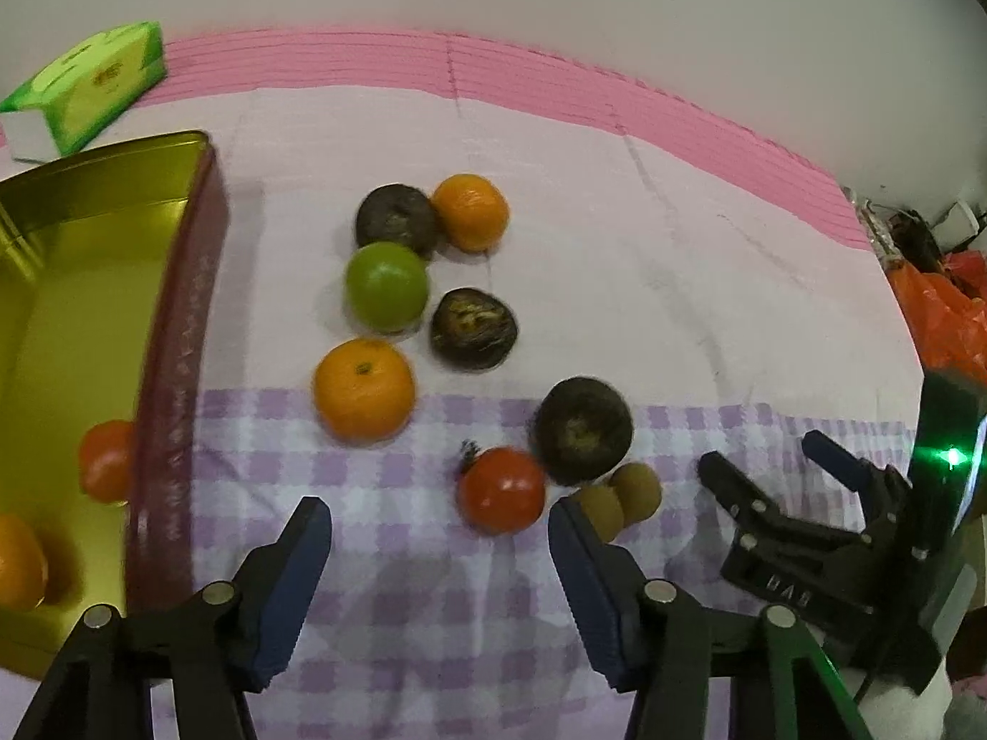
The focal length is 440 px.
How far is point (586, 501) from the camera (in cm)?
15.8
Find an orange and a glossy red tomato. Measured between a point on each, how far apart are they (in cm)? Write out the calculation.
Orange: pixel (363, 385), depth ≈ 15.1 cm
Glossy red tomato: pixel (502, 485), depth ≈ 14.7 cm
Offset in the image plane ≈ 5.9 cm
Depth offset = 15.1 - 14.7 = 0.4 cm
Straight-line distance = sqrt(offset in the image plane^2 + depth offset^2) = sqrt(5.9^2 + 0.4^2) = 5.9 cm
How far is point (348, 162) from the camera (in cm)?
23.4
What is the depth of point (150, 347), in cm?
11.8
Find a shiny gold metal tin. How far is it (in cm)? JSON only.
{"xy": [69, 300], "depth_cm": 16.6}
